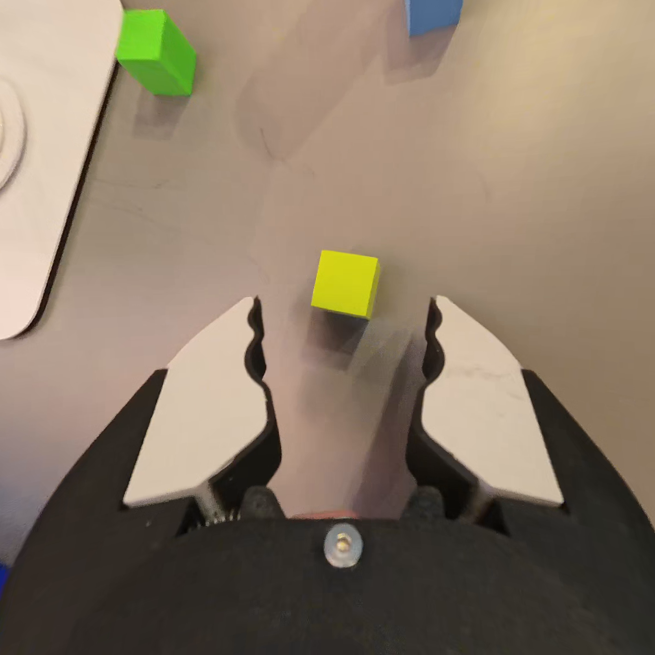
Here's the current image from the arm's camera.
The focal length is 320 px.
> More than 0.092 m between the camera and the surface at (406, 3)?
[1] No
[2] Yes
2
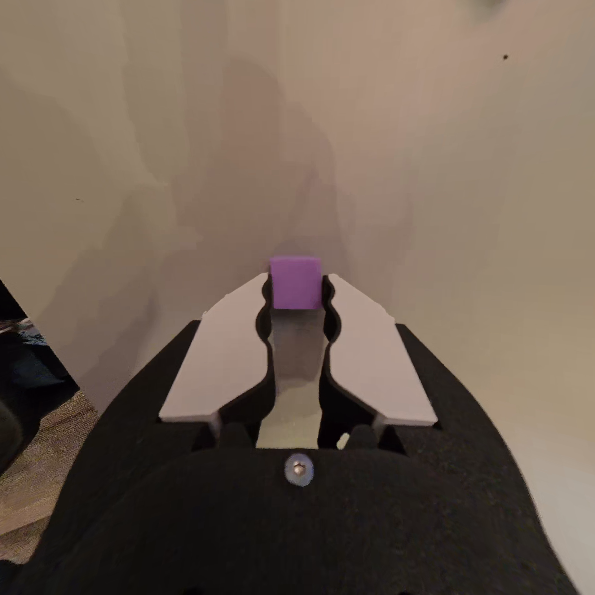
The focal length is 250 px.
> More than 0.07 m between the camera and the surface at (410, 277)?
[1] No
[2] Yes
2
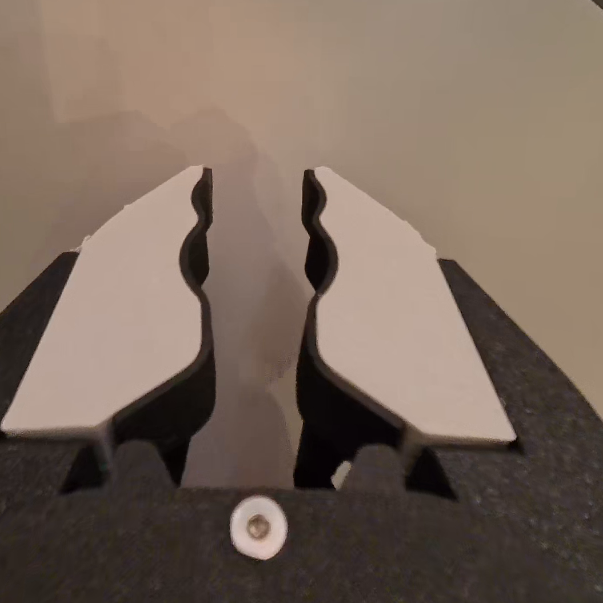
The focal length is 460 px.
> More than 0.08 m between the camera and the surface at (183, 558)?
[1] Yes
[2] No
2
